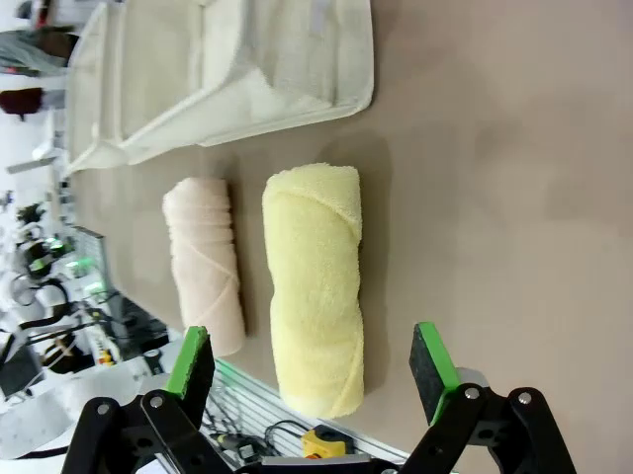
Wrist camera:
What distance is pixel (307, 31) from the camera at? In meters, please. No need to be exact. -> 0.21
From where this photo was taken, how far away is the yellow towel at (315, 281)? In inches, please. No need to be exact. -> 10
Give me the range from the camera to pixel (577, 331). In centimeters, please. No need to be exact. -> 19
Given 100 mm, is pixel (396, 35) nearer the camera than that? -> No
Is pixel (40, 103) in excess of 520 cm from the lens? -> No
